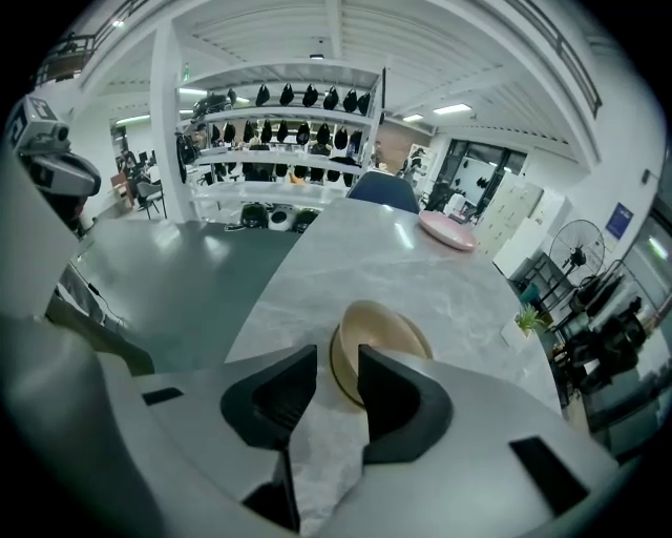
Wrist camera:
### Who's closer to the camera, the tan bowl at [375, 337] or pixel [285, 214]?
tan bowl at [375, 337]

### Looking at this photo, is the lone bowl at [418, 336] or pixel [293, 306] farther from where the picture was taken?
pixel [293, 306]

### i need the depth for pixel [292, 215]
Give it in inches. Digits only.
69.2

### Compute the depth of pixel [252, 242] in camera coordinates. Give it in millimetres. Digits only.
1494

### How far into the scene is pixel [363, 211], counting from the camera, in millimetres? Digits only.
548

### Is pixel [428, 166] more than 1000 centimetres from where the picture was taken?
No

